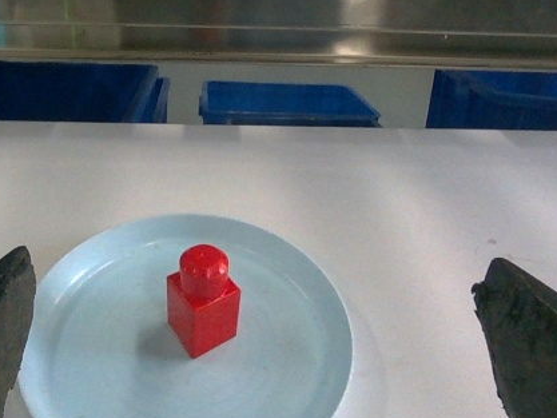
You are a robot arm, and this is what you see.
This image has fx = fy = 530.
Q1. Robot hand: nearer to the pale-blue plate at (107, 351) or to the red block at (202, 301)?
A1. The red block

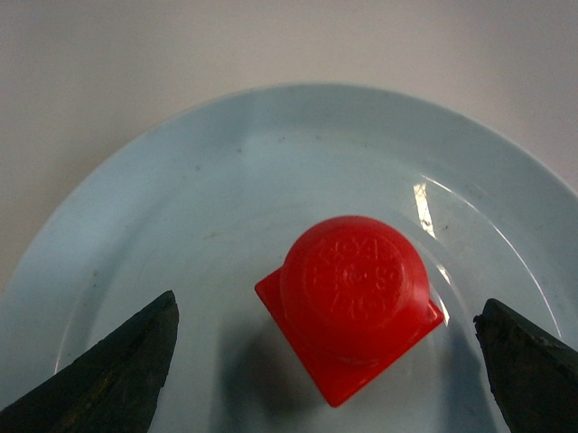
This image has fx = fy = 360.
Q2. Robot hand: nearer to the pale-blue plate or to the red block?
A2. The red block

